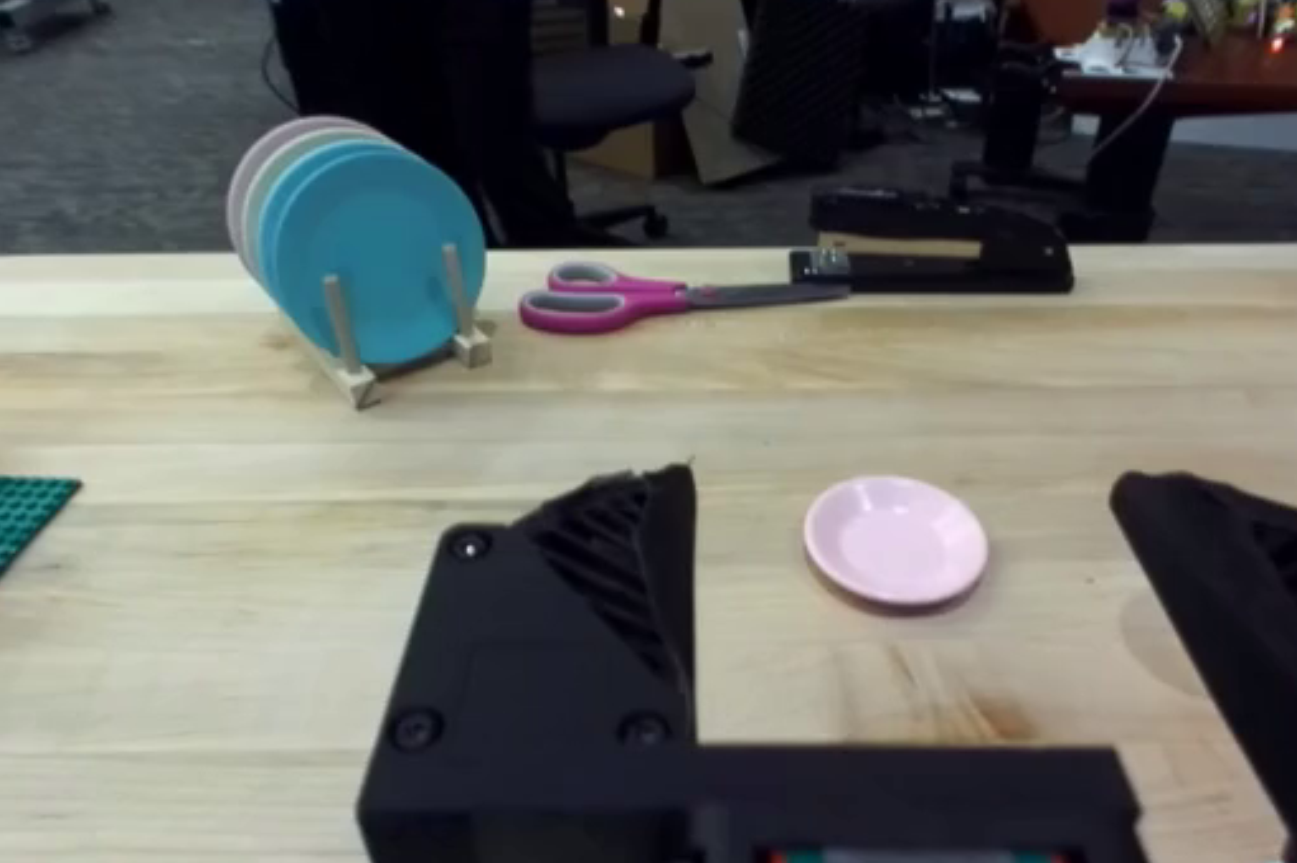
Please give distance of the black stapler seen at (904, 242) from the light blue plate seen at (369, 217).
Just about 32.1 cm.

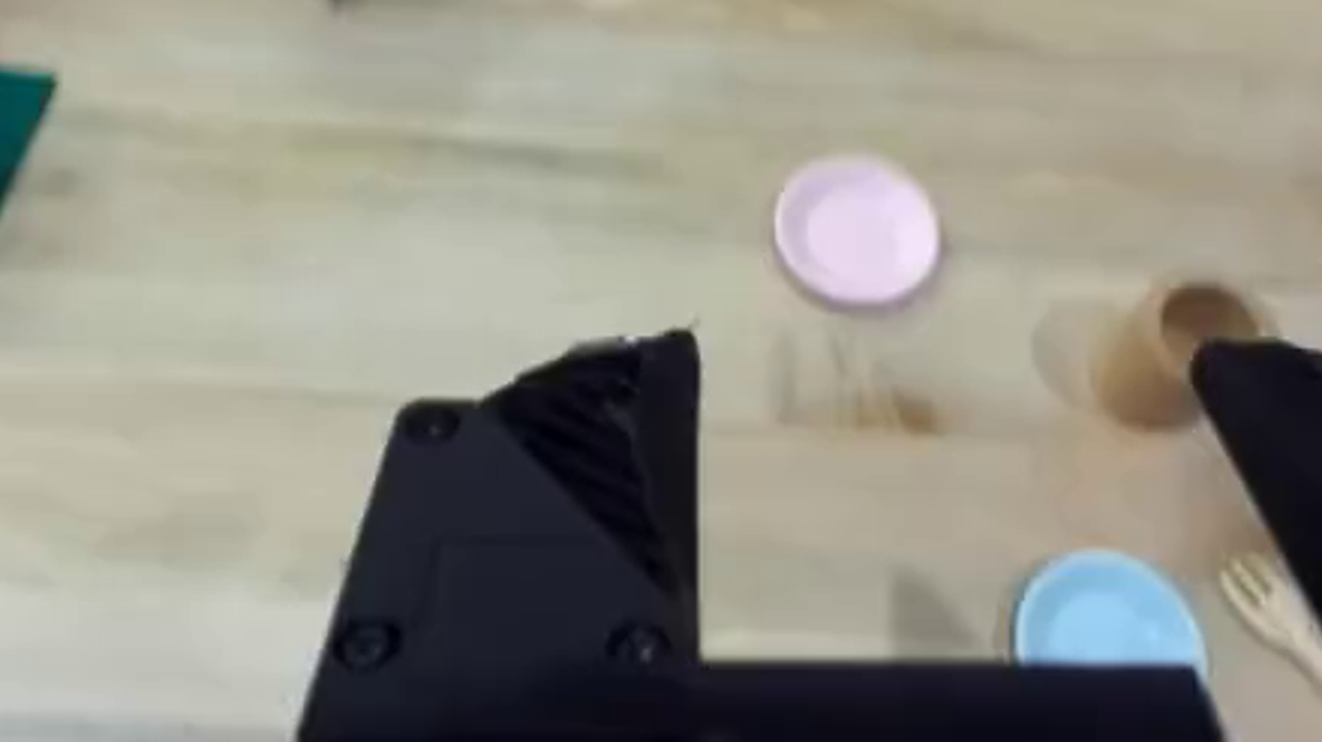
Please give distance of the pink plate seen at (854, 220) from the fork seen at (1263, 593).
Just about 24.2 cm.

